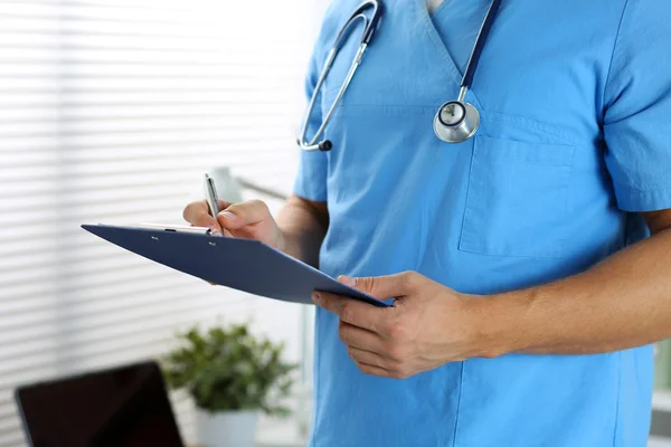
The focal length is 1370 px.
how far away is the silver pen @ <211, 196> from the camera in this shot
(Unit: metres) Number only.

1.36

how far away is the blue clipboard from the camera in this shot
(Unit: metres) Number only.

1.23

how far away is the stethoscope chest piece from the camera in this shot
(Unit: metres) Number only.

1.31

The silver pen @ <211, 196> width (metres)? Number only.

0.01

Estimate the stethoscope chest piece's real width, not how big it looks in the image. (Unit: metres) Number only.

0.05

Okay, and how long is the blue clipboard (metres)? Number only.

0.28

